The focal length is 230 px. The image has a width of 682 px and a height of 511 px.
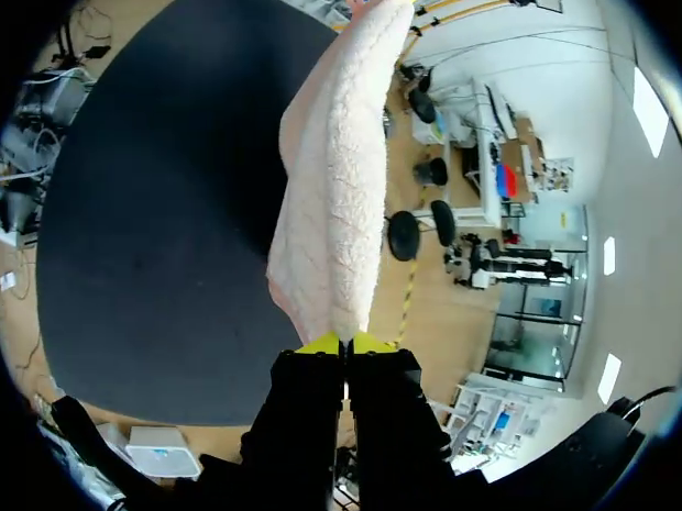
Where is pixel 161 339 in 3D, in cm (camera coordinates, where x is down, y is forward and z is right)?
(15.4, 30.9, -33.1)

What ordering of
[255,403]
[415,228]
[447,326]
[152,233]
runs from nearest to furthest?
[152,233] < [255,403] < [415,228] < [447,326]

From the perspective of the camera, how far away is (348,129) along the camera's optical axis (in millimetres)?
105

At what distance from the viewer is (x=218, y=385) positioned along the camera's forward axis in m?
0.372

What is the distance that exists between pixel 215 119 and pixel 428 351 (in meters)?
2.423

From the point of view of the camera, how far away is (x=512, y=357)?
9.581ft

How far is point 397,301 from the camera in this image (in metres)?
1.764

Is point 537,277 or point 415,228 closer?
point 415,228

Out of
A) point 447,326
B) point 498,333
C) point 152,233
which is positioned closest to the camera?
point 152,233

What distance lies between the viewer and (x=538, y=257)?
1.739m

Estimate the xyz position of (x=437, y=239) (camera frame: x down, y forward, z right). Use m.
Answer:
(-0.157, 2.099, 0.927)

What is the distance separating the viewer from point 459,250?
231.4 centimetres

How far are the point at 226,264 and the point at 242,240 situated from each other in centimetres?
5.5

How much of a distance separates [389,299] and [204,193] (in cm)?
154.5

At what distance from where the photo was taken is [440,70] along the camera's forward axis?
4.987 ft

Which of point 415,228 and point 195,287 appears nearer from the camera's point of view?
point 195,287

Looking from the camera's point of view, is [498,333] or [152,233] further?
[498,333]

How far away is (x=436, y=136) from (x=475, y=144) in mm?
894

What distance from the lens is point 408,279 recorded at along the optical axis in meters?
1.837

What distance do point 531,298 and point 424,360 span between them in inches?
106.46

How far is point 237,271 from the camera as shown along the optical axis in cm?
40.5

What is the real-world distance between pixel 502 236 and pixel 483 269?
1.592m

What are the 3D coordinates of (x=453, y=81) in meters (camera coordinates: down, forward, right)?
(-1.703, 1.592, 1.090)
